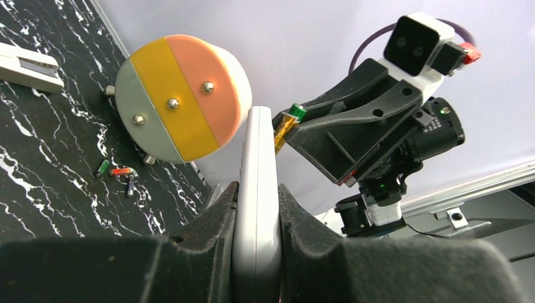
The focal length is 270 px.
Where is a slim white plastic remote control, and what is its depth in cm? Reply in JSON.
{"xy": [257, 151], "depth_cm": 13.4}
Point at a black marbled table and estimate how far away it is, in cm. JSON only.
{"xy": [50, 164], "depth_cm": 38.3}
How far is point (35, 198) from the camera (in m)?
0.35
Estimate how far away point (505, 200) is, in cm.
300.9
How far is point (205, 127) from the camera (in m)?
0.52
